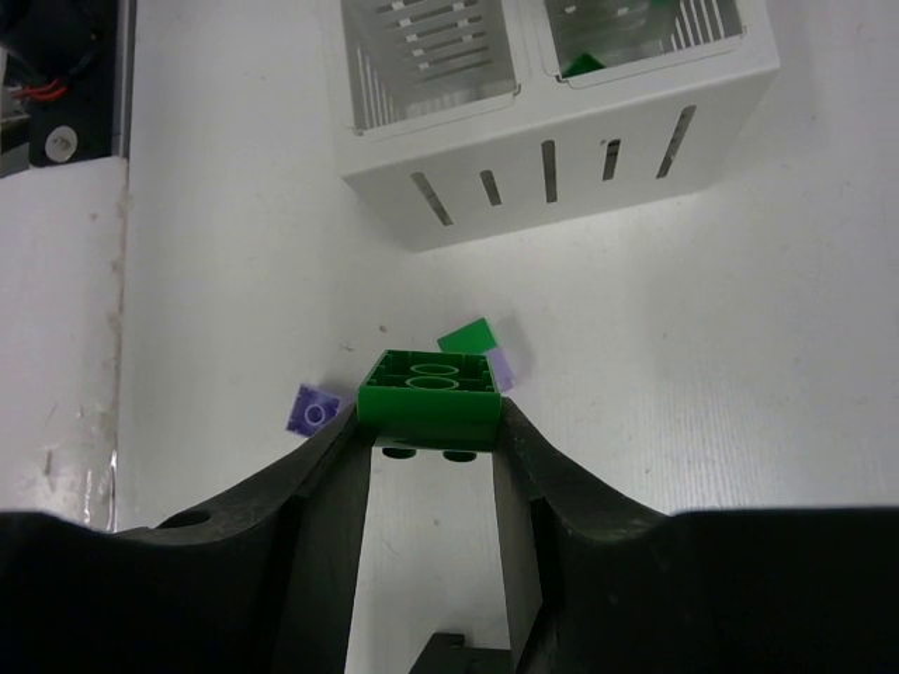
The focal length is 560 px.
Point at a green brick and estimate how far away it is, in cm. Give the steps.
Position in the image: (426, 400)
Edge pixels: (358, 397), (500, 404)
Apparent span = √((500 - 358)² + (404 - 397)²) = 142 px
Actual span ≈ 3.1 cm
Distance from the camera = focal length × actual span / apparent span = 560 × 3.1 / 142 = 12.2 cm
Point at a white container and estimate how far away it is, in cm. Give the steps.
Position in the image: (467, 139)
Edge pixels: (335, 124), (742, 124)
Apparent span = 742 - 335 = 407 px
Actual span ≈ 19.0 cm
Distance from the camera = focal length × actual span / apparent span = 560 × 19.0 / 407 = 26.1 cm
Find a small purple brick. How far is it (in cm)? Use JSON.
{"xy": [316, 406], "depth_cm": 35.1}
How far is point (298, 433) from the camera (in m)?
0.351
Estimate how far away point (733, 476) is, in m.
0.317
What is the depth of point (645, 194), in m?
0.331
